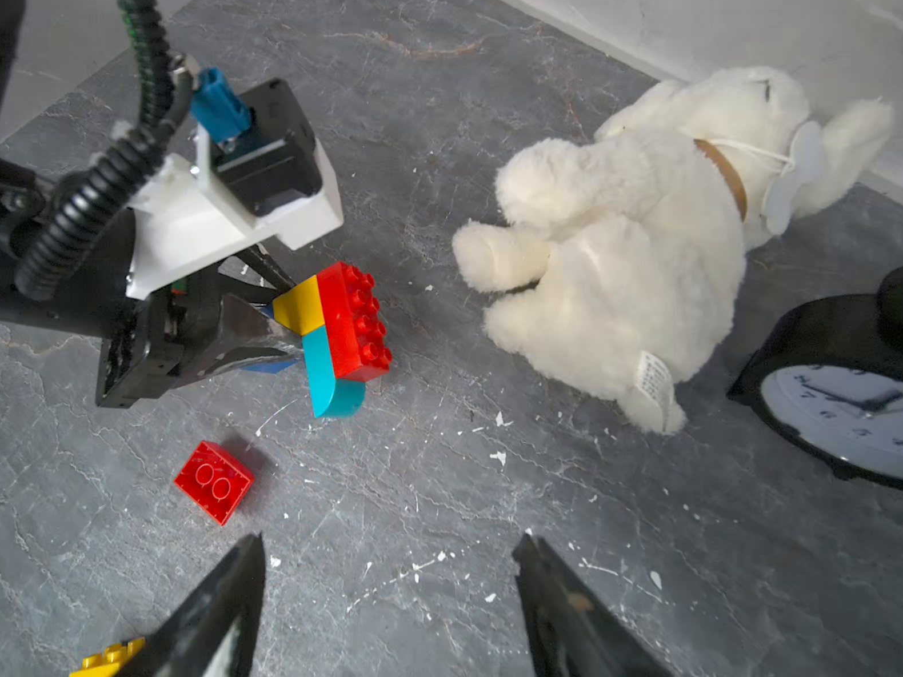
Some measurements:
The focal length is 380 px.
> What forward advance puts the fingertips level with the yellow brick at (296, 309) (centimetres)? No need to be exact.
The yellow brick at (296, 309) is 15 cm ahead.
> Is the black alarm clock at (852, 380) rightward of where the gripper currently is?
Yes
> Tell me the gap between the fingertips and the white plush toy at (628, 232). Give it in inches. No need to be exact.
About 7 in straight-line.
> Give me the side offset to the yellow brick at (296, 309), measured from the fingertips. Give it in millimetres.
61 mm to the left, roughly.
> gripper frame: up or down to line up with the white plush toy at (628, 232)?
Go up.
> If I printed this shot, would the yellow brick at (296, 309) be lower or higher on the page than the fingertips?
In the shot, the yellow brick at (296, 309) appears higher than the fingertips.
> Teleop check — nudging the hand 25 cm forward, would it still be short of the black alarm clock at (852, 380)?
No
